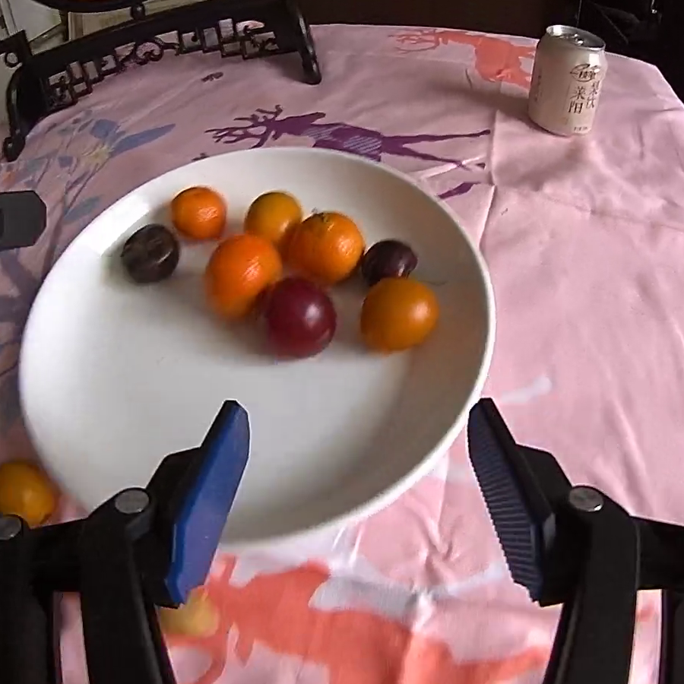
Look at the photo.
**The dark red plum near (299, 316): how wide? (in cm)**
I'd put it at 3.6 centimetres.

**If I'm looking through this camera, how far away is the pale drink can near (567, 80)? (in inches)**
The depth is 13.1 inches.

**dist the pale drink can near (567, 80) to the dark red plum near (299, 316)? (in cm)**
Looks like 29.6 centimetres.

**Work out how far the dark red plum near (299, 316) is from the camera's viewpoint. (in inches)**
Roughly 8.4 inches.

